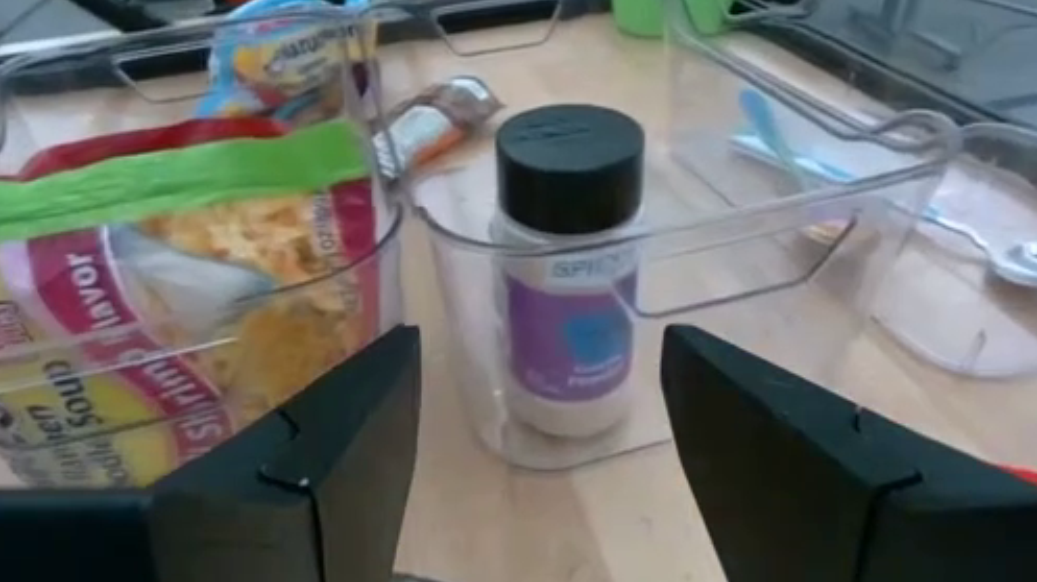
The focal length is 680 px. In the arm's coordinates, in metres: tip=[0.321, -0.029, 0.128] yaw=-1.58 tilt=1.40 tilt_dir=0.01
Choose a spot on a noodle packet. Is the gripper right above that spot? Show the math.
Noodle packet: pixel (80, 280)
Where the gripper would land: below the picture
Error right in the picture ~ -0.099 m
Error up in the picture ~ 0.039 m
Picture right, in the arm's axes = (cos(yaw), sin(yaw)) = (cos(-1.58), sin(-1.58)) = (-0.009, -1.000)
Picture up, in the arm's axes = (-sin(yaw), cos(yaw)) = (1.000, -0.009)
Move = error right * picture right + error up * picture up = -0.099 * (-0.009, -1.000) + 0.039 * (1.000, -0.009) = (0.040, 0.099) m
New position = tip + move = (0.321, -0.029) + (0.040, 0.099) = (0.361, 0.070) m
Length of the move = sqrt(0.040**2 + 0.099**2) = 0.107 m
Lined up (within 0.02 m)? 0.107 >= 0.02, so no
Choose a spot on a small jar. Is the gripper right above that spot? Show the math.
Small jar: pixel (570, 144)
Where the gripper would land: below the picture
Error right in the picture ~ 0.016 m
Error up in the picture ~ 0.098 m
Picture right, in the arm's axes = (cos(yaw), sin(yaw)) = (cos(-1.58), sin(-1.58)) = (-0.009, -1.000)
Picture up, in the arm's axes = (-sin(yaw), cos(yaw)) = (1.000, -0.009)
Move = error right * picture right + error up * picture up = 0.016 * (-0.009, -1.000) + 0.098 * (1.000, -0.009) = (0.098, -0.017) m
New position = tip + move = (0.321, -0.029) + (0.098, -0.017) = (0.419, -0.046) m
Length of the move = sqrt(0.098**2 + (-0.017)**2) = 0.099 m
Lined up (within 0.02 m)? 0.099 >= 0.02, so no
